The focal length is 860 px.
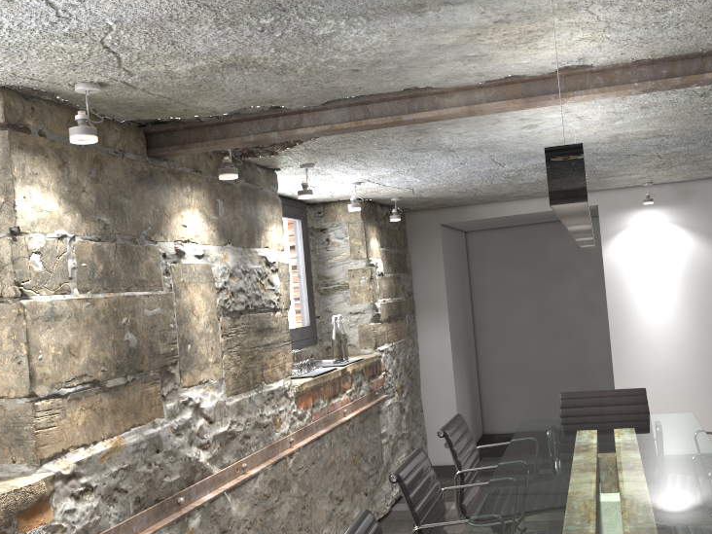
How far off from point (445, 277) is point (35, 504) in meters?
5.13

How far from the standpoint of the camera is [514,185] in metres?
5.97

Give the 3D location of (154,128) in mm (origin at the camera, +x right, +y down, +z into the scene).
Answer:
(-730, -500, 3170)

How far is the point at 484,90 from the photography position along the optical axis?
2868 millimetres

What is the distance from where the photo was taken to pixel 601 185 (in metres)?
6.49

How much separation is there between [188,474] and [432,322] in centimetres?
422

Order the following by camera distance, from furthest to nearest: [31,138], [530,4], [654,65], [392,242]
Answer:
[392,242] → [654,65] → [31,138] → [530,4]

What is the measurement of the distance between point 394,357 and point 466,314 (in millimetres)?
1883

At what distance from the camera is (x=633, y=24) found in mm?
2302

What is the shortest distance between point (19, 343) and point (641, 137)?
312 centimetres

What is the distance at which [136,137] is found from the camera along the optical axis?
308 cm

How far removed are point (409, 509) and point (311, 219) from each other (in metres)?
3.21

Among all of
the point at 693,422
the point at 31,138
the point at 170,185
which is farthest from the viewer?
the point at 693,422

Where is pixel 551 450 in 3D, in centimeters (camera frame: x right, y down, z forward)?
(88, 83, 385)

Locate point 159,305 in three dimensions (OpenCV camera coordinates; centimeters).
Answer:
(-70, 14, 311)

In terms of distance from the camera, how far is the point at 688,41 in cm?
251

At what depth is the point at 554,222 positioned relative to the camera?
27.1 ft

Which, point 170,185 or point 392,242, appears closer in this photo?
point 170,185

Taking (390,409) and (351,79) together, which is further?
(390,409)

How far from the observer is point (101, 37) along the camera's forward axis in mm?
2077

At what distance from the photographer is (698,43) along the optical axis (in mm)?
2546

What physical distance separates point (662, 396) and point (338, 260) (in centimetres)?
284

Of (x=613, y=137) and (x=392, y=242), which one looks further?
(x=392, y=242)
